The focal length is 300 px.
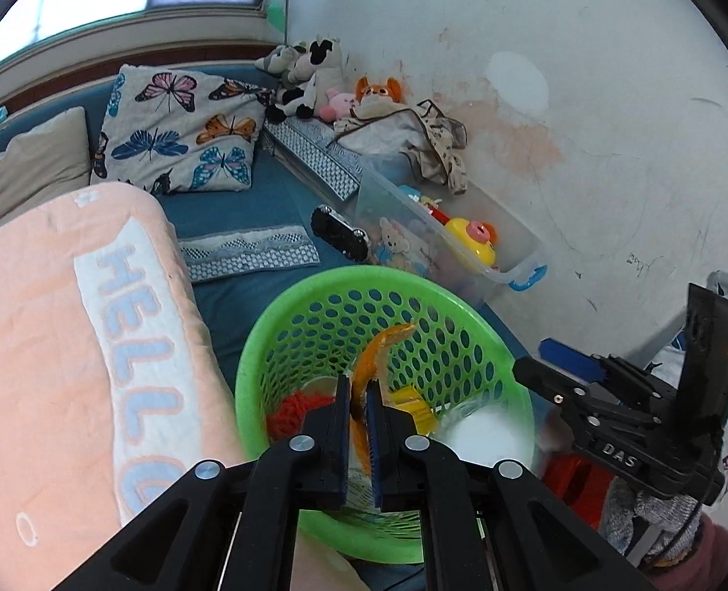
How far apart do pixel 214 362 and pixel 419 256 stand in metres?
0.506

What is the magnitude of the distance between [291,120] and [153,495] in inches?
44.14

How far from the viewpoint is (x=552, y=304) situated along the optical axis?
70.5 cm

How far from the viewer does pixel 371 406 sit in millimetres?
100

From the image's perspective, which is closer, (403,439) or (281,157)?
(403,439)

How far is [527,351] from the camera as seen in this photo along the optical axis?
0.795m

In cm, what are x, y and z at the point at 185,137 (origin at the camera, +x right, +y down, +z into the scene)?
(-55.7, -51.0, 74.2)

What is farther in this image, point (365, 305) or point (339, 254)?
point (339, 254)

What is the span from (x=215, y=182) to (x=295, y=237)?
1.100ft

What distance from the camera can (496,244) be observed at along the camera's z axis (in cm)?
77.4

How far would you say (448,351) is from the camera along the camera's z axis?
1.120ft

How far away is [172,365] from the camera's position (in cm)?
19.5

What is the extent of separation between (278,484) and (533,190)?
81.1cm

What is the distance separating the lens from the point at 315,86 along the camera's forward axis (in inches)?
34.10

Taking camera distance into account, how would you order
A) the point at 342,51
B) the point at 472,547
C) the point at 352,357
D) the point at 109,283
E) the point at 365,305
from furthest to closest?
the point at 342,51 > the point at 352,357 > the point at 365,305 > the point at 109,283 > the point at 472,547

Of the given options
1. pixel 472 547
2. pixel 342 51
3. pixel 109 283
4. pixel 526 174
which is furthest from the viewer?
pixel 342 51

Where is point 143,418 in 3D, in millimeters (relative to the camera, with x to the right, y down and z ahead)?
(-157, 86, 160)

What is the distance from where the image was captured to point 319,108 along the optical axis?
89.5 centimetres

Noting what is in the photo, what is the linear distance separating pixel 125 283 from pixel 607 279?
89.4 cm

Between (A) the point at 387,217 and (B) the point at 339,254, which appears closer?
(A) the point at 387,217

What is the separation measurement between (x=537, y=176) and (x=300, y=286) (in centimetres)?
68.4

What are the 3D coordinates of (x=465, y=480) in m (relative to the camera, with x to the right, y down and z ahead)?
(0.026, 0.046, 0.062)

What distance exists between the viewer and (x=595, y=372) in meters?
0.171
